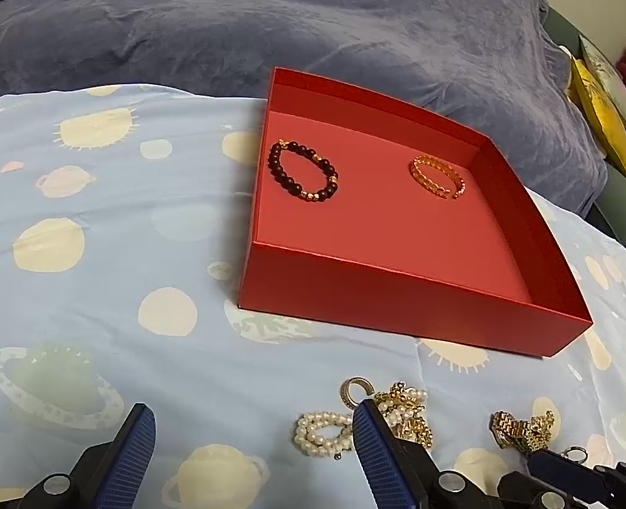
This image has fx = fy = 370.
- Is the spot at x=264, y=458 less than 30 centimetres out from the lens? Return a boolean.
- true
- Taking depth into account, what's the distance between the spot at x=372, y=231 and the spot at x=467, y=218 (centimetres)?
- I get 11.7 centimetres.
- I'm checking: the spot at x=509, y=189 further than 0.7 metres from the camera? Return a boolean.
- false
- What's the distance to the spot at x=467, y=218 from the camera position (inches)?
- It's about 12.8 inches away.
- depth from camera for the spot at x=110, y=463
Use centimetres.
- 6.9 centimetres or so.
